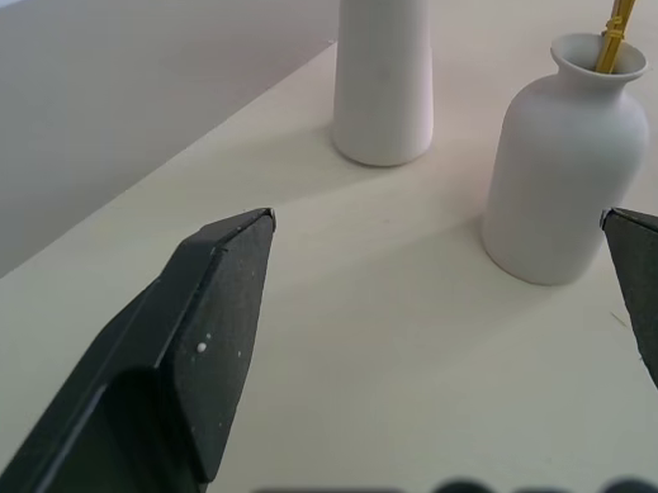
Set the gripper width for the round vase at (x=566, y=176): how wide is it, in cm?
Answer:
7.4 centimeters
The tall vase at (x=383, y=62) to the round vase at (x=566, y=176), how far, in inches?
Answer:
5.8 inches
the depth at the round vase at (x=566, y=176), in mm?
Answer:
260 millimeters
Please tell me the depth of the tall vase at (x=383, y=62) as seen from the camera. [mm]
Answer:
336 millimeters
